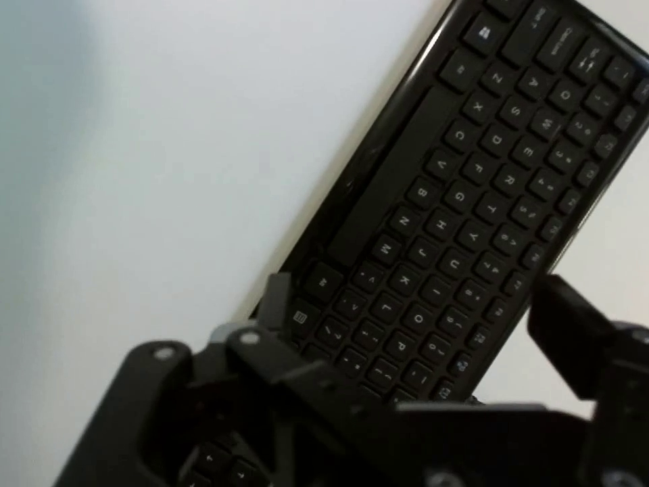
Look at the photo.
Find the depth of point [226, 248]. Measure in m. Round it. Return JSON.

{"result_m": 0.28}

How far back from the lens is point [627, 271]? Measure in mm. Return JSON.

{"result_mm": 325}

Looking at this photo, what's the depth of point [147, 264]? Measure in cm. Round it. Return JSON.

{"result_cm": 28}

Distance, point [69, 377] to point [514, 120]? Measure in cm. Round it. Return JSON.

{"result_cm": 29}

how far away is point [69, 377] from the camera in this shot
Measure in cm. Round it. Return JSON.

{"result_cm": 28}

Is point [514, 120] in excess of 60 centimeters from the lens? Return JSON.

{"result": false}

